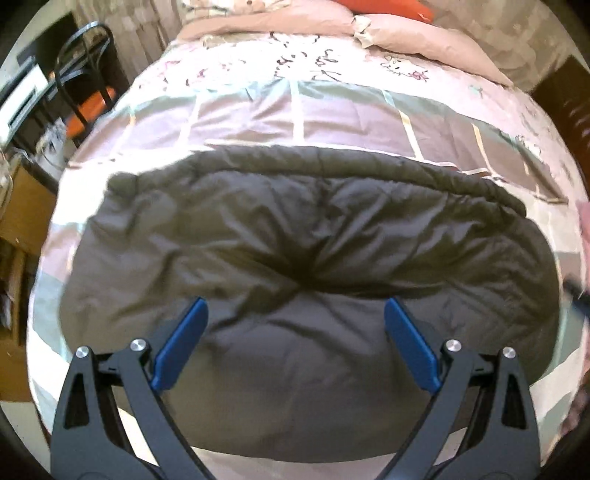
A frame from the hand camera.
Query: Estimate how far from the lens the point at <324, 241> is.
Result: 142 mm
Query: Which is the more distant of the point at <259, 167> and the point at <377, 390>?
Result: The point at <259, 167>
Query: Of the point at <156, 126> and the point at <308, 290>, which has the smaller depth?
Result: The point at <308, 290>
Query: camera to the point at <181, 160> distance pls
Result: 171 mm
